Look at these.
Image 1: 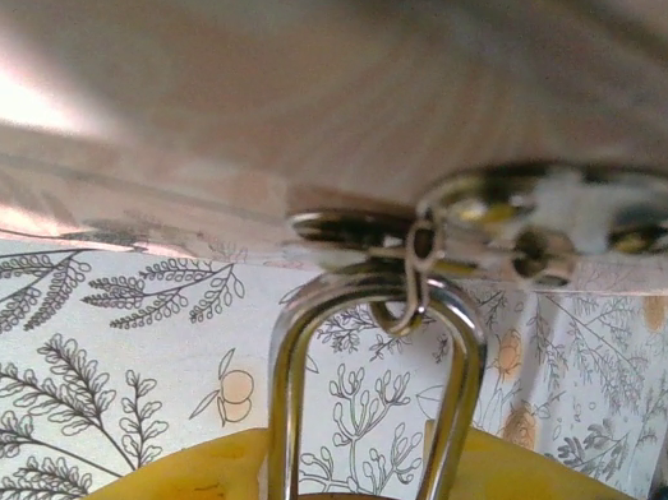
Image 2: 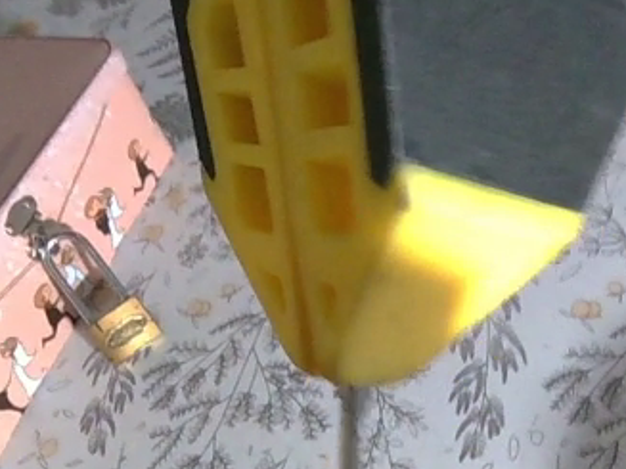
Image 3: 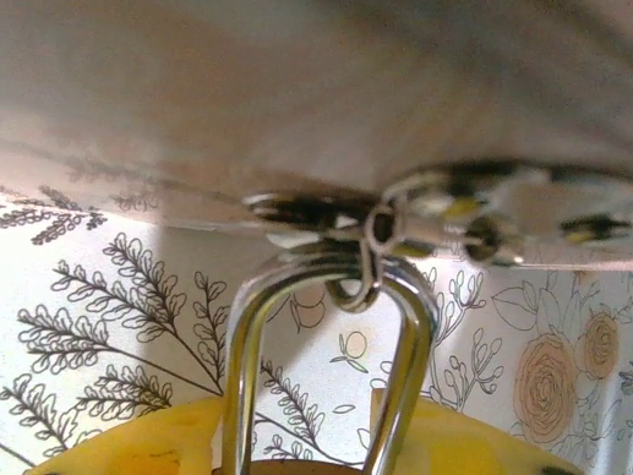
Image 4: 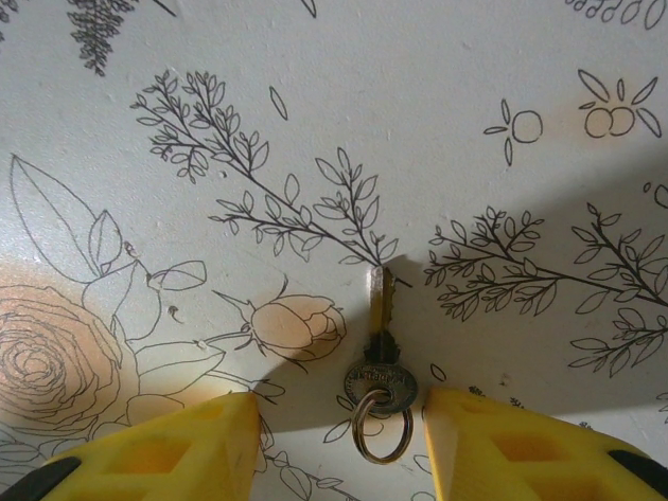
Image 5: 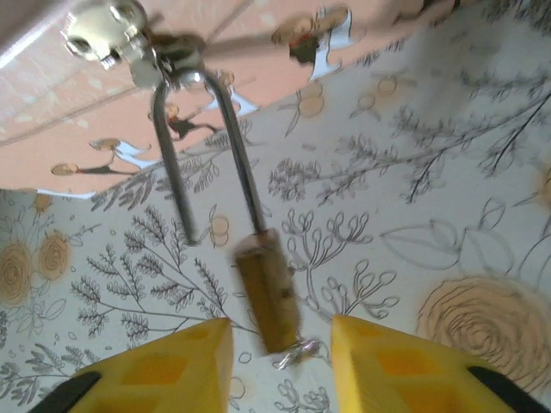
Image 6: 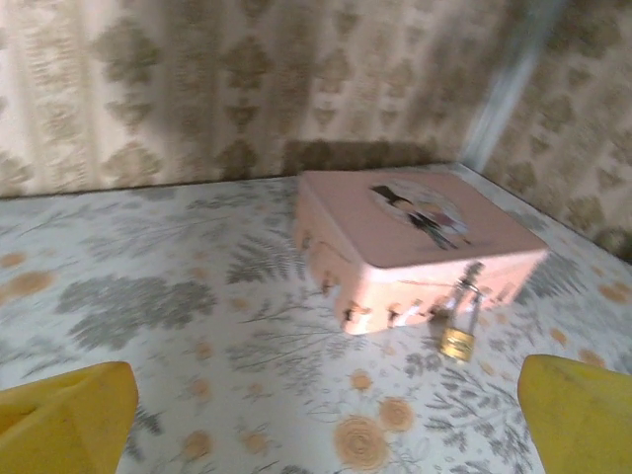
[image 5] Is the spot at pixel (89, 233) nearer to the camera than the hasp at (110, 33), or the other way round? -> hasp at (110, 33)
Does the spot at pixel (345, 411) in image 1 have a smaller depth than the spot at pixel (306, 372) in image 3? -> No
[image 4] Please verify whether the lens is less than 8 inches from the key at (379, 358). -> Yes
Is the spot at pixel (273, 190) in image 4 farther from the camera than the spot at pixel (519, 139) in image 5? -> No
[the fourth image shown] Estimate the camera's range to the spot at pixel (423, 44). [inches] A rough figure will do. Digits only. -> 3
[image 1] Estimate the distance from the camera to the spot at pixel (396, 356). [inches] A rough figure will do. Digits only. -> 7
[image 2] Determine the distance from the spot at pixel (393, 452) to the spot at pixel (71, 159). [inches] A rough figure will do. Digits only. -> 9
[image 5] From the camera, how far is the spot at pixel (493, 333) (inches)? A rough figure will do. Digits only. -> 4
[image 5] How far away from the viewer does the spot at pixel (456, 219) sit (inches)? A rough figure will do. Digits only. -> 4
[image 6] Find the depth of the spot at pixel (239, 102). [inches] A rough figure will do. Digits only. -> 20
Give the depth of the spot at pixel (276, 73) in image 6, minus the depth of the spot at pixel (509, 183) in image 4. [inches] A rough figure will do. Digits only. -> 18
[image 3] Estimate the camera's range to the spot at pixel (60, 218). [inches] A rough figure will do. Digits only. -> 3
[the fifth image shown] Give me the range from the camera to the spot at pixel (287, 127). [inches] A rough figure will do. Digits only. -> 6
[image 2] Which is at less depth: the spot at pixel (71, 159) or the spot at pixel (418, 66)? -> spot at pixel (418, 66)
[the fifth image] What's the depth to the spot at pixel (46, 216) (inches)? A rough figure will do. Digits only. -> 8
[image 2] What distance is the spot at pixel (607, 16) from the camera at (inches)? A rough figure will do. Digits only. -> 4
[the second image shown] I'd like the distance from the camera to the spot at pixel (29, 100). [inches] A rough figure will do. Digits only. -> 17
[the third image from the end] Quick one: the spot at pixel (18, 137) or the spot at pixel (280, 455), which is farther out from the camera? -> spot at pixel (280, 455)
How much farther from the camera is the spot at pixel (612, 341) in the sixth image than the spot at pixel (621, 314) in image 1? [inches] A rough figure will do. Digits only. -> 7
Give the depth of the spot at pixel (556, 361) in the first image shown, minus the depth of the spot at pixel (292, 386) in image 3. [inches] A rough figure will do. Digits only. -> 5
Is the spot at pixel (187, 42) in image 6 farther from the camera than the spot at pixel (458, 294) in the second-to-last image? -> Yes
